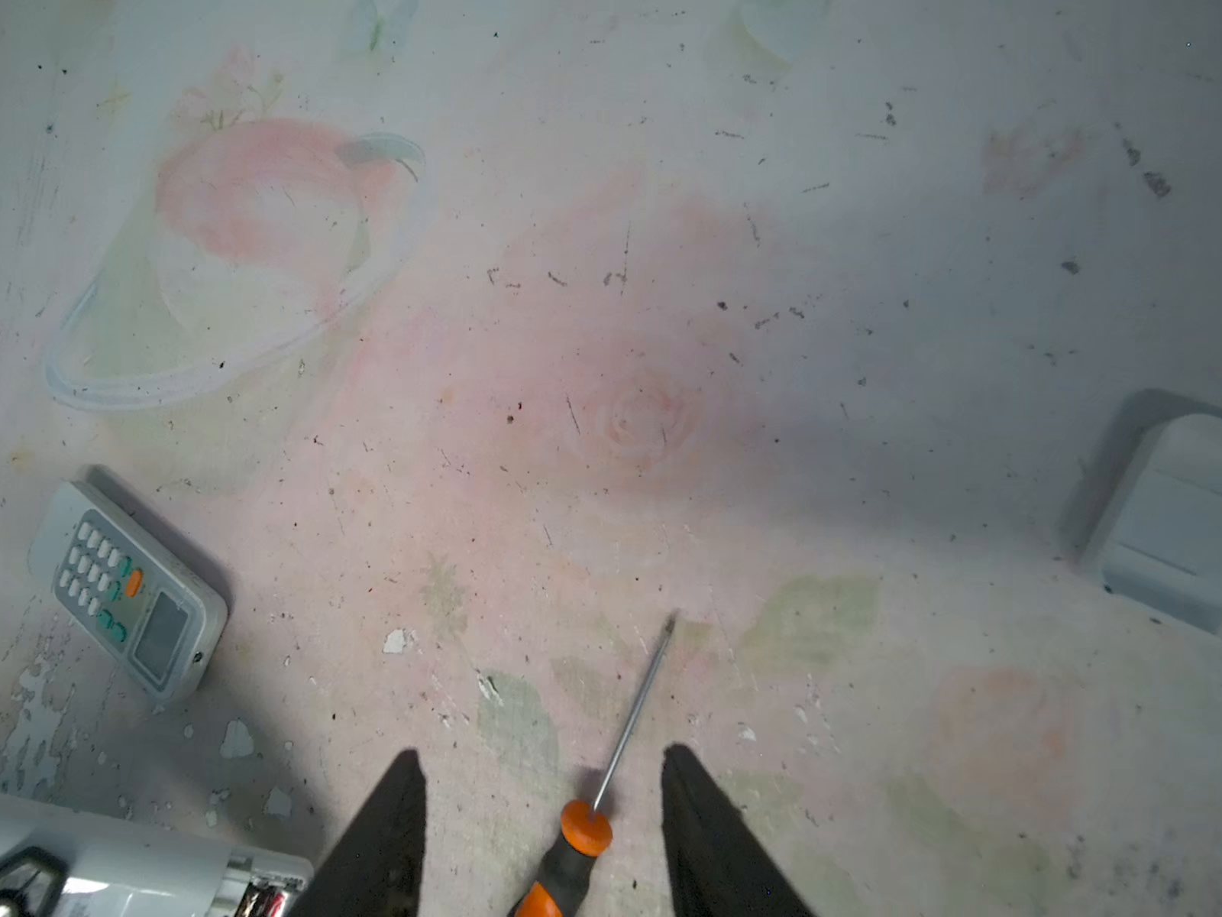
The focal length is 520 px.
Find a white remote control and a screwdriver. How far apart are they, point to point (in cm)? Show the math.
White remote control: pixel (154, 616), depth: about 25.7 cm
Screwdriver: pixel (561, 880), depth: about 18.5 cm
Offset in the image plane: about 21.2 cm
Depth offset = 25.7 - 18.5 = 7.2 cm
Straight-line distance = sqrt(offset in the image plane^2 + depth offset^2) = sqrt(21.2^2 + 7.2^2) = 22.4 cm
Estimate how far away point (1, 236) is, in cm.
35.2
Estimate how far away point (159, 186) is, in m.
0.31
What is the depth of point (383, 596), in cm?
23.7
